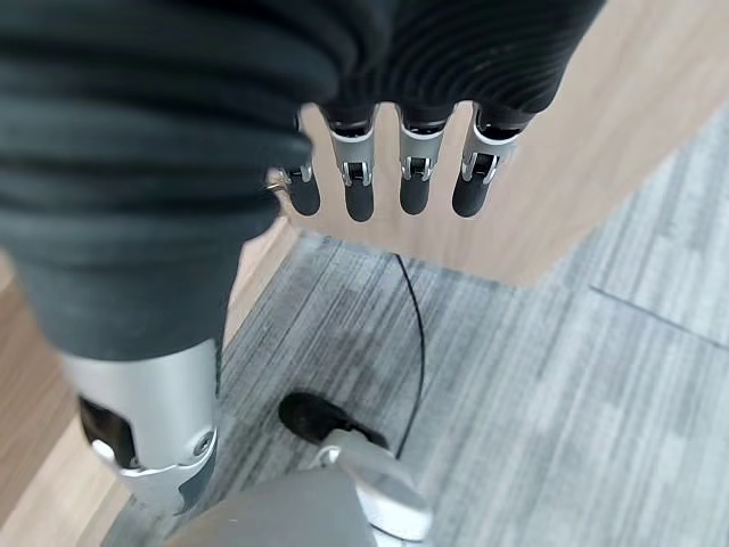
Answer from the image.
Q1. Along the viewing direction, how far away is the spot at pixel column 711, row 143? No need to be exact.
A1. 704 mm.

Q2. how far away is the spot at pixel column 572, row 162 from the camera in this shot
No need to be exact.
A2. 318 mm.

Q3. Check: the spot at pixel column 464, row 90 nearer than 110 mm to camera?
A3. Yes.

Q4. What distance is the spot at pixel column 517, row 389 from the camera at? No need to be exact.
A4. 587 mm.

